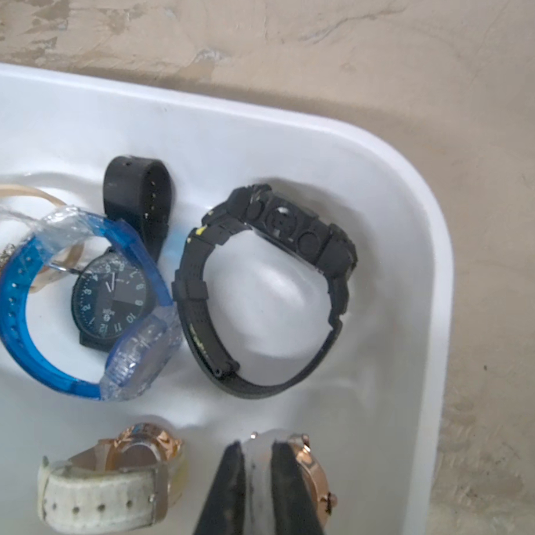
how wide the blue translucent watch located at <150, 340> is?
~7.9 centimeters
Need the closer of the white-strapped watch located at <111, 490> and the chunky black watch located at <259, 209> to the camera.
The white-strapped watch
